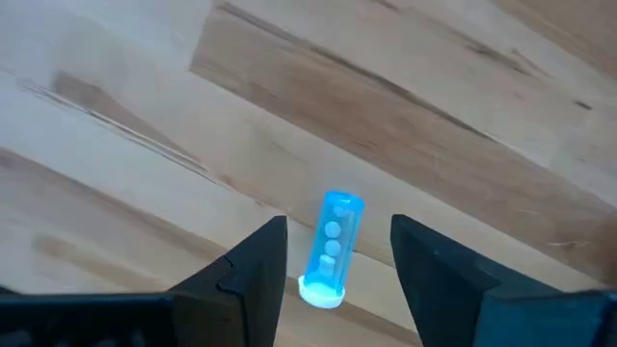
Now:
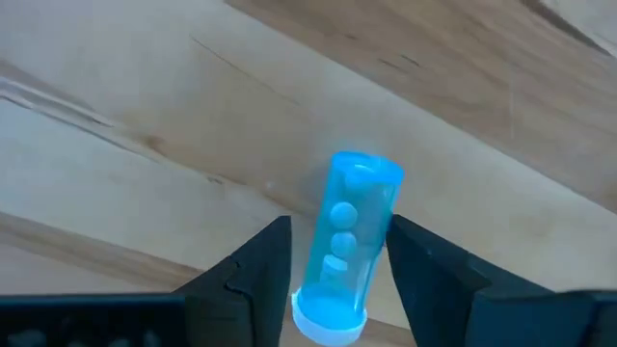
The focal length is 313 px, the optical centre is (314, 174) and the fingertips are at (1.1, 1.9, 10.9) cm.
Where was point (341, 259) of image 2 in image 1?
[331, 257]
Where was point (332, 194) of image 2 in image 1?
[325, 216]
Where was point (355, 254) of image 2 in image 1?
[339, 254]
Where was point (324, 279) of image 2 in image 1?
[321, 269]
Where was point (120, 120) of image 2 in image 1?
[214, 168]
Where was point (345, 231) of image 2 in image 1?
[333, 239]
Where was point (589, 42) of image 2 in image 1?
[483, 135]
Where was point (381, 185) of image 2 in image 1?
[353, 212]
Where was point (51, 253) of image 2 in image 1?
[168, 239]
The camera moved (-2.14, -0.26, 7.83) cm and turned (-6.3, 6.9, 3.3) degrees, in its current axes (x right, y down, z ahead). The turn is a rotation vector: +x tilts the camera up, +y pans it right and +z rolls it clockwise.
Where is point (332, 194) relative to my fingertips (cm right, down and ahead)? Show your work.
Match in image 1: (325, 216)
Lens distortion: small
Without the rotation = (325, 216) rotated by (6.3, -6.9, -3.3) degrees = (289, 182)
Disparity in x = 289 - 332 = -43 px
Pixels from centre = 289 - 314 = -25 px
Depth = (focal length * move right - pixels from centre * move ahead) / disparity = (313 * (-2.14) - (-25) * 7.83) / (-43) = (-669.82 - (-195.75)) / (-43) = -474.07 / (-43) = 11.0 cm
Right of the camera = (x - centre x) * depth / focal length = (332 - 314) * 11.0 / 313 = 0.6 cm
Down from the camera = (y - centre y) * depth / focal length = (194 - 174) * 11.0 / 313 = 0.7 cm
From the fingertips = (right, down, depth) - fingertips = (0.6, 0.7, 11.0) - (1.1, 1.9, 10.9) = (-0.5, -1.2, 0.1) cm
Between the fingers? maybe
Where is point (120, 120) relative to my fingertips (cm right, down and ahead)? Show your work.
Match in image 1: (214, 168)
Lens distortion: small
Without the rotation = (214, 168) rotated by (6.3, -6.9, -3.3) degrees = (168, 139)
Disparity in x = 168 - 120 = 48 px
Pixels from centre = 168 - 314 = -146 px
Depth = (focal length * move right - pixels from centre * move ahead) / disparity = (313 * (-2.14) - (-146) * 7.83) / 48 = (-669.82 - (-1143.18)) / 48 = 473.36 / 48 = 9.9 cm
Right of the camera = (x - centre x) * depth / focal length = (120 - 314) * 9.9 / 313 = -6.1 cm
Down from the camera = (y - centre y) * depth / focal length = (120 - 174) * 9.9 / 313 = -1.7 cm
From the fingertips = (right, down, depth) - fingertips = (-6.1, -1.7, 9.9) - (1.1, 1.9, 10.9) = (-7.2, -3.6, -1.0) cm
Between the fingers? no
